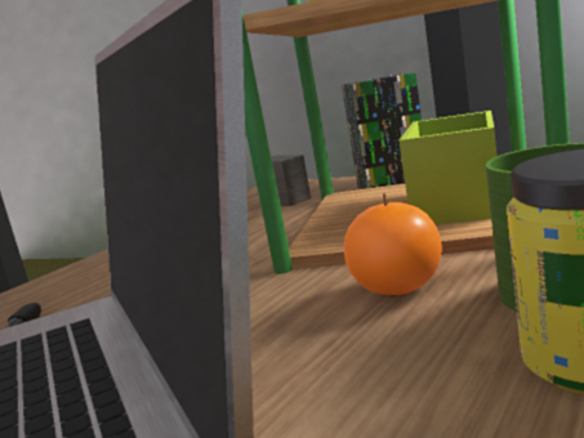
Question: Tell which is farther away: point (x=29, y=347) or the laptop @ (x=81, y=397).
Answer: Point (x=29, y=347).

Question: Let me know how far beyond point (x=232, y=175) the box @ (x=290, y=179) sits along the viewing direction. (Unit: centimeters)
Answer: 62.8cm.

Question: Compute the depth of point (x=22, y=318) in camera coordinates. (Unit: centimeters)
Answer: 55.6cm.

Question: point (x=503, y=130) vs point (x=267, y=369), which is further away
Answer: Point (x=503, y=130).

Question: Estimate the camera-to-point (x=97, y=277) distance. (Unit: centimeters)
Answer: 68.1cm.

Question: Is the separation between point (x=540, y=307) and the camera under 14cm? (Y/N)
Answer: N.

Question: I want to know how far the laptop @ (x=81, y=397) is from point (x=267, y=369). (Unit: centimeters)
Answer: 11.6cm.

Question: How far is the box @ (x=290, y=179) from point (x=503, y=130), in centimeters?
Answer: 132.4cm.

